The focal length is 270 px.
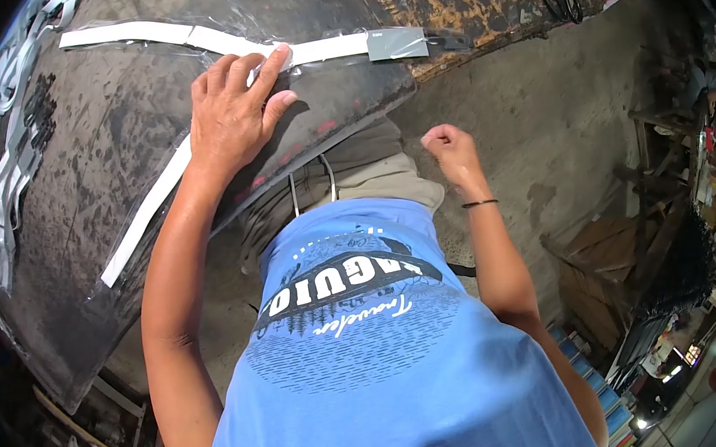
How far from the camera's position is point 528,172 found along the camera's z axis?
1283 millimetres

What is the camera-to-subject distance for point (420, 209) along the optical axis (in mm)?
458

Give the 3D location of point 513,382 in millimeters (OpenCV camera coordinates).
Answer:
(115, 117, 148)

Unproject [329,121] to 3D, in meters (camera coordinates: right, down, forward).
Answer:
(-0.033, -0.118, 0.296)

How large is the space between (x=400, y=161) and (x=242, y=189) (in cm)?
26.6

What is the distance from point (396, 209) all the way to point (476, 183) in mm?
135

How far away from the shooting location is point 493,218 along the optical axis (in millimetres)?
362

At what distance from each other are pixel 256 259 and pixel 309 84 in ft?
1.033

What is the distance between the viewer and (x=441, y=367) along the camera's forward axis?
0.542 ft

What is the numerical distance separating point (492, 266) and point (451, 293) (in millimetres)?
176

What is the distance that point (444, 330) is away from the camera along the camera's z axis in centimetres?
18.8

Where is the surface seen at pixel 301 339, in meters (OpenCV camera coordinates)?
(-0.047, 0.095, 0.203)

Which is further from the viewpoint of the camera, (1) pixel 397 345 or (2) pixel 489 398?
(1) pixel 397 345

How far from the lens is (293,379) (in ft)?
0.560

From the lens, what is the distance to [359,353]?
0.184 m

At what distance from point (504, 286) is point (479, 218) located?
0.351 feet

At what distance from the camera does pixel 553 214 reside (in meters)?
1.429

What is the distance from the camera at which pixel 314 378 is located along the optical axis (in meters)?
0.171

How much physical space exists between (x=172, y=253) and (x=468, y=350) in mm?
295
